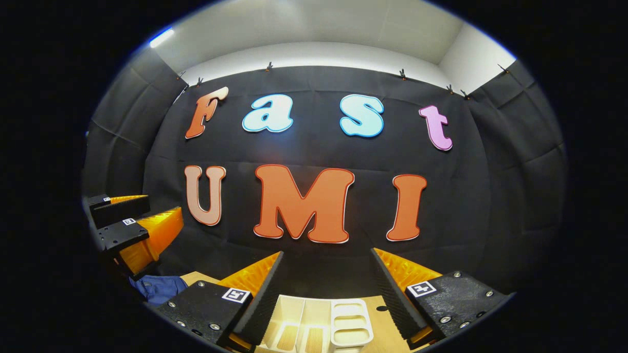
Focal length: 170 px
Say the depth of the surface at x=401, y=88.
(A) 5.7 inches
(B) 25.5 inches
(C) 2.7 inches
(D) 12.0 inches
(B)
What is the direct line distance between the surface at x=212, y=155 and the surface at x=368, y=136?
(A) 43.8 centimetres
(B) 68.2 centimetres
(B)
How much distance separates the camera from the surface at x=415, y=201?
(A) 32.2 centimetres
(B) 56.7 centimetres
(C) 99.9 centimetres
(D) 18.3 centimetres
(B)
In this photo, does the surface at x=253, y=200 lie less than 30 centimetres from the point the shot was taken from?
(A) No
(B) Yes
(A)
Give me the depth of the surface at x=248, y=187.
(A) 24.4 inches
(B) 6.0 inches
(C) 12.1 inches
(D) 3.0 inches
(A)
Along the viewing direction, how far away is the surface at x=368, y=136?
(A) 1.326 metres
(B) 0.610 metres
(B)
